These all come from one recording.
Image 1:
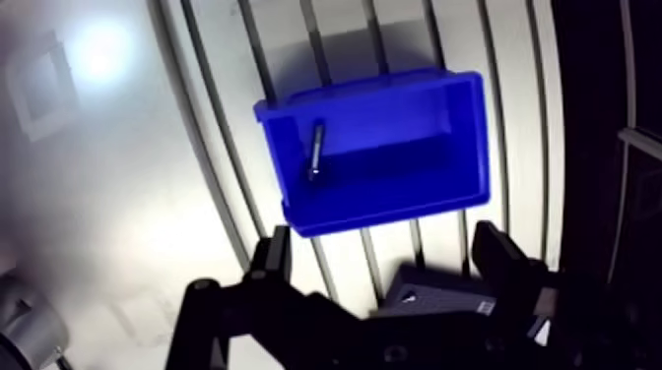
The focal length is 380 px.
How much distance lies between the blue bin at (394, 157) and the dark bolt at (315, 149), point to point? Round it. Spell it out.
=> seven centimetres
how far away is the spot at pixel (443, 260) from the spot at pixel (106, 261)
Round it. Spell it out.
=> thirty-eight centimetres
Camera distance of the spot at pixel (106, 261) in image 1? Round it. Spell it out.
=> thirty-nine centimetres
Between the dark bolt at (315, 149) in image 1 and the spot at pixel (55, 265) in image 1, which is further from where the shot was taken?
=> the spot at pixel (55, 265) in image 1
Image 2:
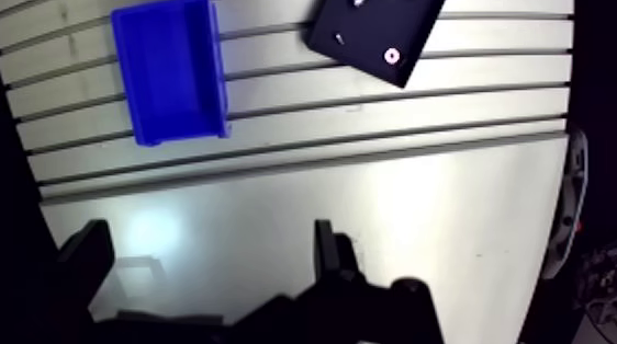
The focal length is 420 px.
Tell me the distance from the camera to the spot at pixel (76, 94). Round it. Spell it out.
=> forty-seven centimetres
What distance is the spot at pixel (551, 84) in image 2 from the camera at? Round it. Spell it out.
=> fifty-three centimetres
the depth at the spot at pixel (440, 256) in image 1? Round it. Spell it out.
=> thirty-eight centimetres
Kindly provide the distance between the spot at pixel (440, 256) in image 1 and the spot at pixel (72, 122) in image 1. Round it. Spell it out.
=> forty-one centimetres
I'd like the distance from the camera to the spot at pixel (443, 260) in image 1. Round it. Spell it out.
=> thirty-eight centimetres
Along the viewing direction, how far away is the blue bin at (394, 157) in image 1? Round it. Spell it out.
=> thirty-three centimetres
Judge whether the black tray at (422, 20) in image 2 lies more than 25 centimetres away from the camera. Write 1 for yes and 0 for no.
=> 1
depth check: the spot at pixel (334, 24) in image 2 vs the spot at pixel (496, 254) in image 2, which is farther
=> the spot at pixel (496, 254) in image 2
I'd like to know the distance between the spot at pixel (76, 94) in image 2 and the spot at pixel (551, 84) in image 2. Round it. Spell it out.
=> sixty-five centimetres
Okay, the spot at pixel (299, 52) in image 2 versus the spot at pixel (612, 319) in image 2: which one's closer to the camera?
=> the spot at pixel (299, 52) in image 2
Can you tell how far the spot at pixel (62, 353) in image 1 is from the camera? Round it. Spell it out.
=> forty-three centimetres
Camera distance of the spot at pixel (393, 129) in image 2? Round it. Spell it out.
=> fifty-four centimetres
